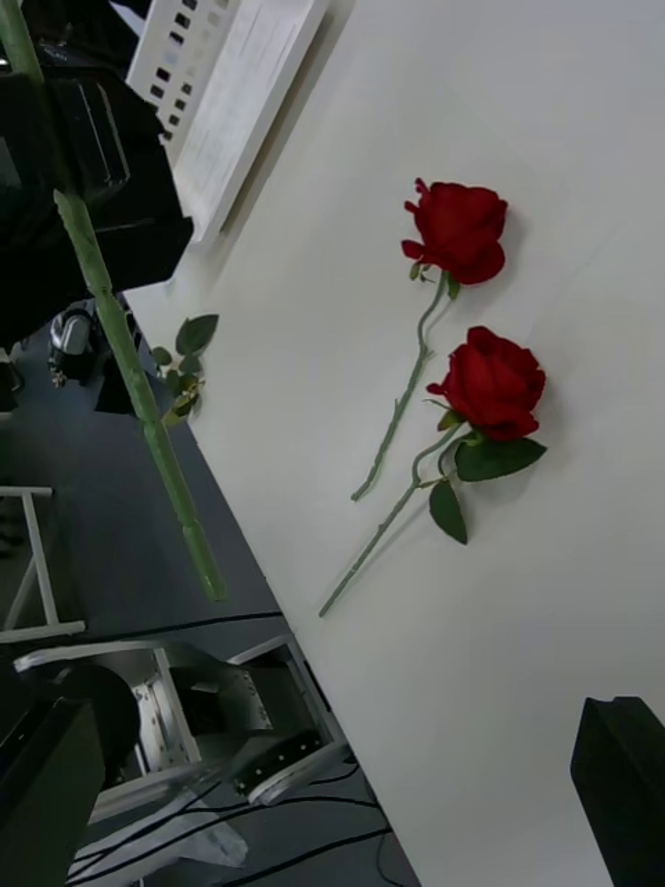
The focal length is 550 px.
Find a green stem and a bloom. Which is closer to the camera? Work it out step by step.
Green stem: at (423, 352), depth: about 50.4 cm
Bloom: at (463, 232), depth: about 42.6 cm
Depths: 42.6 < 50.4
Closer to the camera: bloom
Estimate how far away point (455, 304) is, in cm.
48.4
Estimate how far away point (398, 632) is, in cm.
50.0
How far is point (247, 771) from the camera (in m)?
0.72
